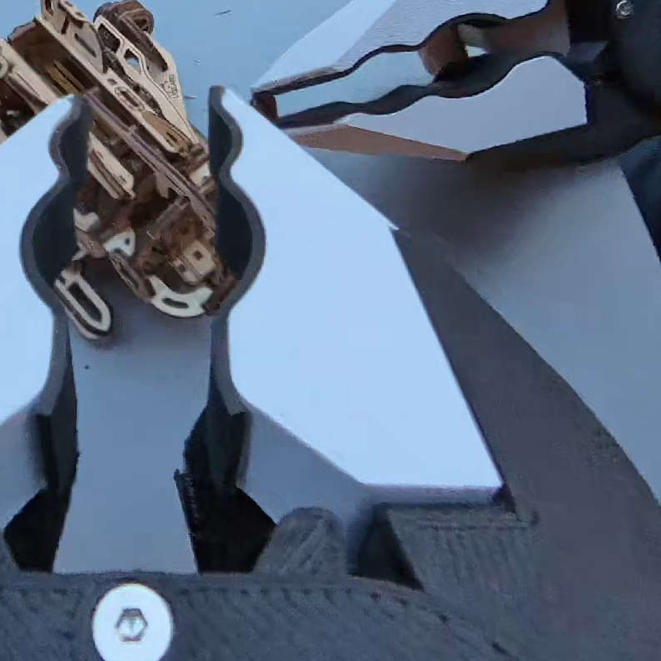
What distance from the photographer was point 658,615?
70mm

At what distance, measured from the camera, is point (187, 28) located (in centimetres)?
31.7

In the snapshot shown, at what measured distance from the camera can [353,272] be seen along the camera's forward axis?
0.092 m

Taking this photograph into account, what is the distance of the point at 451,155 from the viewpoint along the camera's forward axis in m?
0.223

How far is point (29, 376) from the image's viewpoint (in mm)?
72

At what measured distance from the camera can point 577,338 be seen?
0.322m

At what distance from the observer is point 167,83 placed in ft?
0.871

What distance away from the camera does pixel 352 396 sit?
0.258 ft

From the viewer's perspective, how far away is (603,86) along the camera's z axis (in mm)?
230
